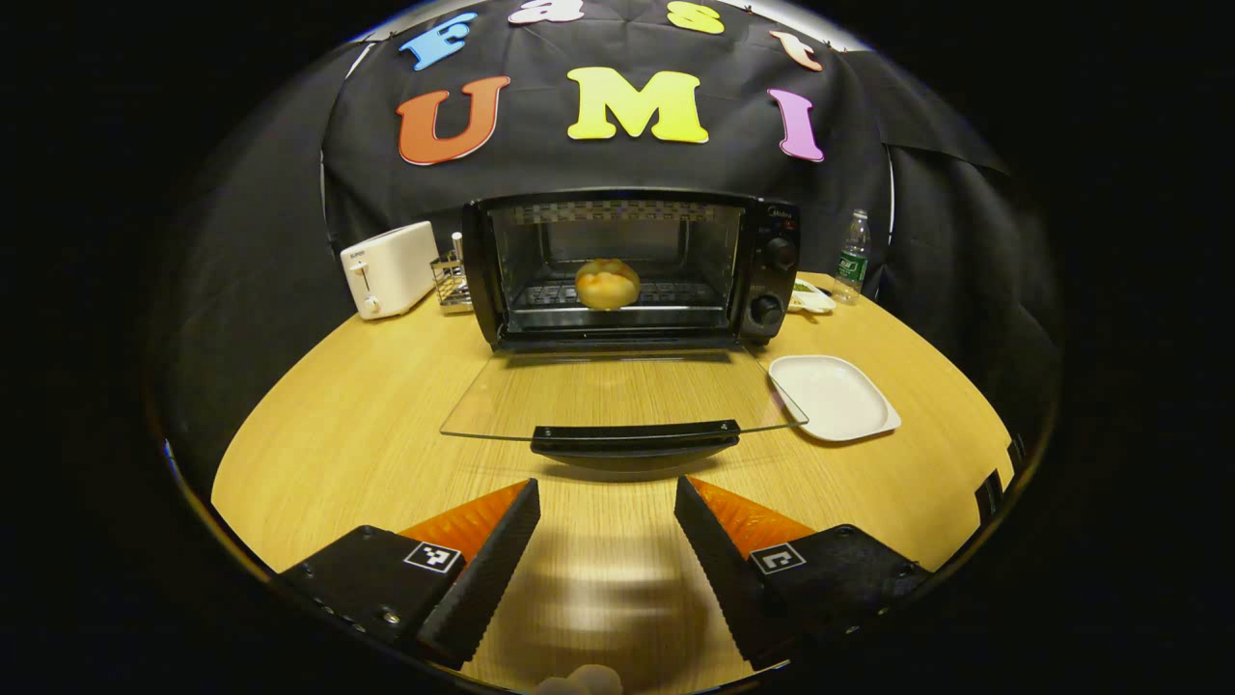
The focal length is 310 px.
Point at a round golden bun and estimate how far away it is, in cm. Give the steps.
Position in the image: (607, 283)
Opposite edges: (575, 284), (640, 284)
Size in the image = 640 − 575 = 65 px
Real size ≈ 6.3 cm
Distance from the camera = focal length × real size / size in the image = 310 × 6.3 / 65 = 30.0 cm
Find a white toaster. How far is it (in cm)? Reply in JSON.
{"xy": [388, 267], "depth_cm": 37.1}
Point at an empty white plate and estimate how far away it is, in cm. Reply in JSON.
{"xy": [835, 397], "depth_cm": 25.3}
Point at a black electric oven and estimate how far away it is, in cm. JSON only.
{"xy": [772, 251], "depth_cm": 24.5}
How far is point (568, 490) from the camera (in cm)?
19.3
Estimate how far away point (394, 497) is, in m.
0.17
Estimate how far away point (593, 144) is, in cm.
50.8
